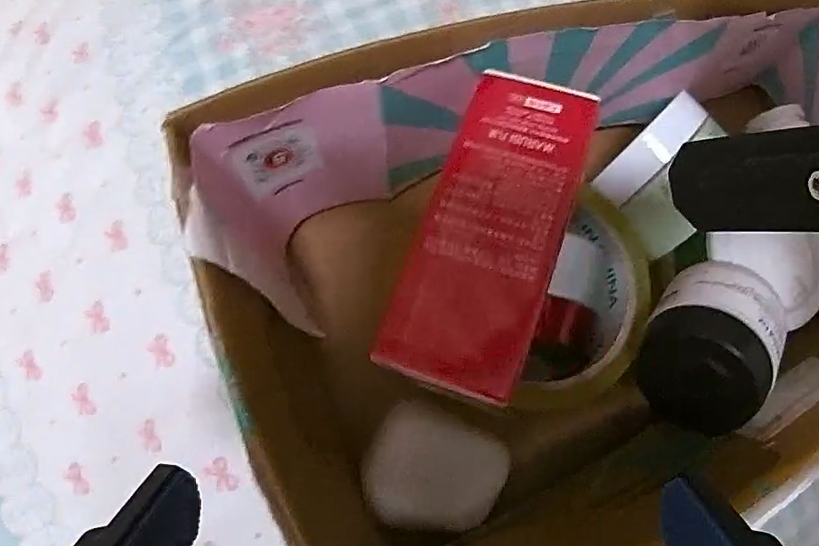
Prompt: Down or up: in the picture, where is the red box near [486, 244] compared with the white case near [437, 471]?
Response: Up

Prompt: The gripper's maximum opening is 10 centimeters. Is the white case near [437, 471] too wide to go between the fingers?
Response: No

